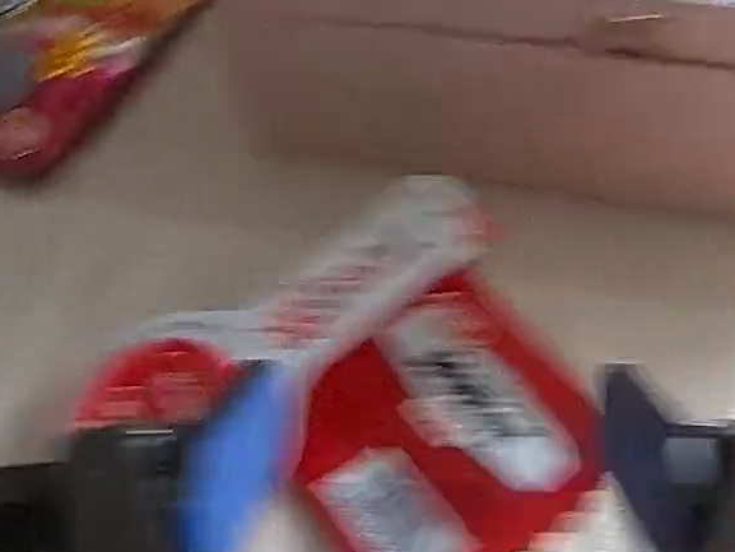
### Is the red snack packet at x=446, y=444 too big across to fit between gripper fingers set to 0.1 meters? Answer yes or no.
No.

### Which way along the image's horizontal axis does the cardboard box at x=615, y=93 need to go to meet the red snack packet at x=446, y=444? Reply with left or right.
Left.

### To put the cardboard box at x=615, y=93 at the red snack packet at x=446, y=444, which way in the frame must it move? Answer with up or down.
Down.

